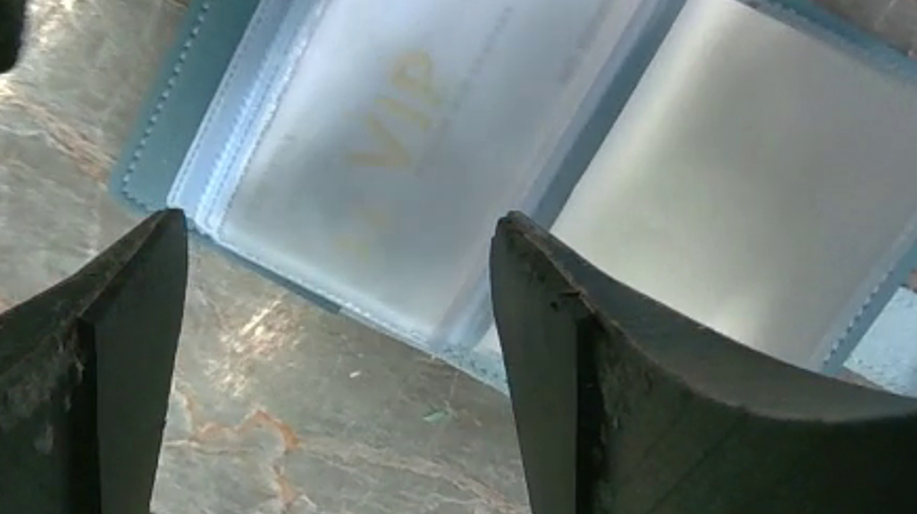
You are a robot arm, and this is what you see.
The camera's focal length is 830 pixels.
Query: For the card holder seen at (325, 131), what's the left/right correction for the gripper? I need it in centimeters. Tell me briefly.
Result: Taken left-right from the claw, the card holder seen at (325, 131) is located 0.2 cm left.
